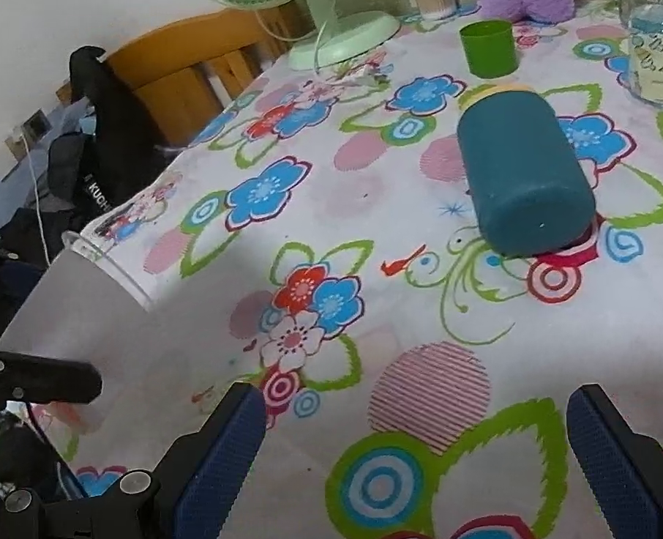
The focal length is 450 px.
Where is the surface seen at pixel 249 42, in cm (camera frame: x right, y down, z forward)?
(-17.0, -42.1, 76.5)

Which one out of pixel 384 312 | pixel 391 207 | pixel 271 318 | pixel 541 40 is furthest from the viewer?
pixel 541 40

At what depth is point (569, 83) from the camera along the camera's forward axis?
0.334m

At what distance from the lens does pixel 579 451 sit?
0.094m

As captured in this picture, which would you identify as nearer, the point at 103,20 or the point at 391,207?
the point at 391,207

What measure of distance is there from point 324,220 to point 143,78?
89.9cm

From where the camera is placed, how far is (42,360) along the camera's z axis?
14.8 cm

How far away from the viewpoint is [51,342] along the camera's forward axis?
0.524 ft

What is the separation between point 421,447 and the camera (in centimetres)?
18.9

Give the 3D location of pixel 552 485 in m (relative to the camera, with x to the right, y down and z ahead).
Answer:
(0.086, 0.089, 0.152)

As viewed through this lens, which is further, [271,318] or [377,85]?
[377,85]

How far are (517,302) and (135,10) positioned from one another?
3.403ft

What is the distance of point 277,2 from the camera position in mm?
517

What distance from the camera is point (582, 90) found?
0.320 m

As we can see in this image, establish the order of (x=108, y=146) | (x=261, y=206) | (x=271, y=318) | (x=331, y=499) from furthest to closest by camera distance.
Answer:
1. (x=108, y=146)
2. (x=261, y=206)
3. (x=271, y=318)
4. (x=331, y=499)

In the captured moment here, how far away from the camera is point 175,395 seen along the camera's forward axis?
27.6 cm

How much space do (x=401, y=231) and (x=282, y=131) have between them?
0.244m

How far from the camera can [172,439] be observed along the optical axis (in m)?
0.253

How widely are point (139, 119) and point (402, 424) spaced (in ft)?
3.547

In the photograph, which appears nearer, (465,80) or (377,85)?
(465,80)

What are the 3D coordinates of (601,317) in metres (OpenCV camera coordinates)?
(0.129, 0.024, 0.189)

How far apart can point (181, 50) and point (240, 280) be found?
0.753 metres

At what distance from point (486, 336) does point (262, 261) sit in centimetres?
17.7
